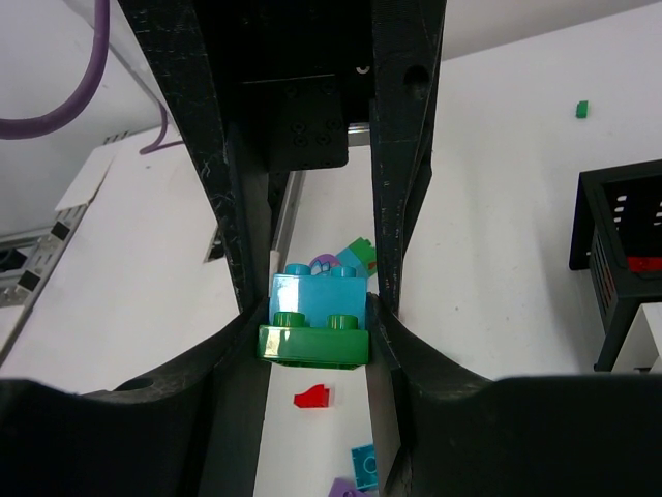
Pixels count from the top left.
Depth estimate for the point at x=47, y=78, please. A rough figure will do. Close to 92 cm.
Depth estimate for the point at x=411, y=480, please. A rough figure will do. Close to 7 cm.
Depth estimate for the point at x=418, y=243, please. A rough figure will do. Close to 48 cm.
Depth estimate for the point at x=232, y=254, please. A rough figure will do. Close to 14 cm.
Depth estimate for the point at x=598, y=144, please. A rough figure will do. Close to 47 cm.
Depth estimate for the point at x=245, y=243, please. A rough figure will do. Close to 14 cm.
